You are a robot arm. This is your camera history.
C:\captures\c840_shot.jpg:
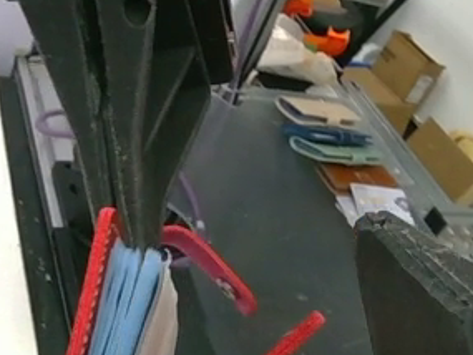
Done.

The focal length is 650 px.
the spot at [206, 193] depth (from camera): 0.755m
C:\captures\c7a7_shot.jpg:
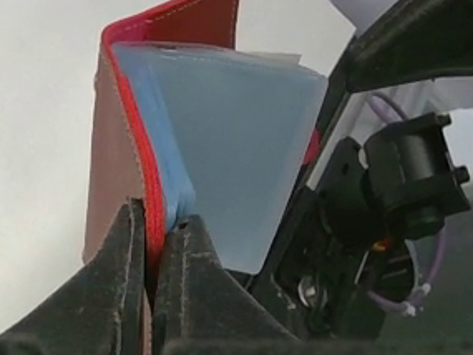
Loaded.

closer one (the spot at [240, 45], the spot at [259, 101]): The spot at [259, 101]
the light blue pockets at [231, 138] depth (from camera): 0.205m
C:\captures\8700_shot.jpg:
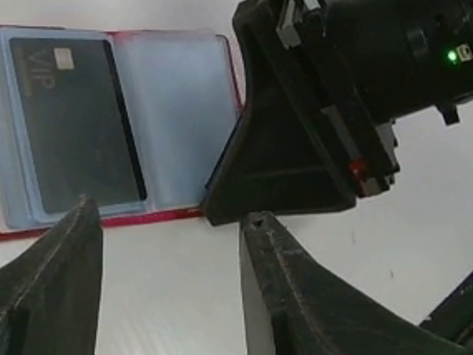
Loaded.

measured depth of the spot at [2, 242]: 0.280m
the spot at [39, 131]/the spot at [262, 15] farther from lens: The spot at [39, 131]
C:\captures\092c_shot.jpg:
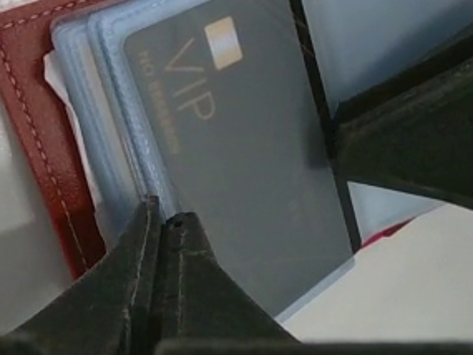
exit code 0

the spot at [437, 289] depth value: 0.250m
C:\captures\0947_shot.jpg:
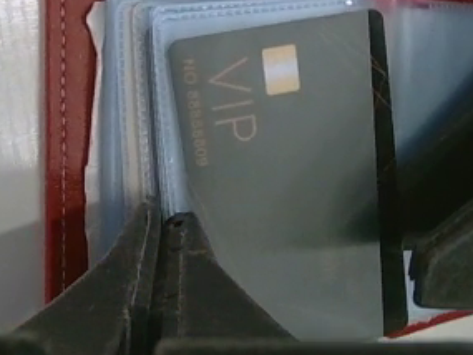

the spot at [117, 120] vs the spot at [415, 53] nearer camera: The spot at [117, 120]
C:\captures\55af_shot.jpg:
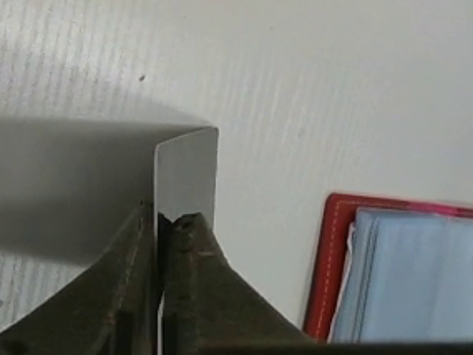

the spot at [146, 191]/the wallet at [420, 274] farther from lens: The wallet at [420, 274]
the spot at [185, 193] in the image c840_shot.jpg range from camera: 0.739m
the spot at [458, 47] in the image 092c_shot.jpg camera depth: 0.171m
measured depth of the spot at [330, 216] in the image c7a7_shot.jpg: 0.599m
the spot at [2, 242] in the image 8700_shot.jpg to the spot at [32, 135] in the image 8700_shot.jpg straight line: 0.049m
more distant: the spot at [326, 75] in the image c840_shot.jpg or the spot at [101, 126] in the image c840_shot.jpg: The spot at [326, 75] in the image c840_shot.jpg
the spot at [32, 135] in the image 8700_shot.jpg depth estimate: 0.286m
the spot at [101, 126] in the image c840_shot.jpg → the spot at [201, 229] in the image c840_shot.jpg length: 0.517m
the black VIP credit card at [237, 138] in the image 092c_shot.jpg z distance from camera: 0.161m
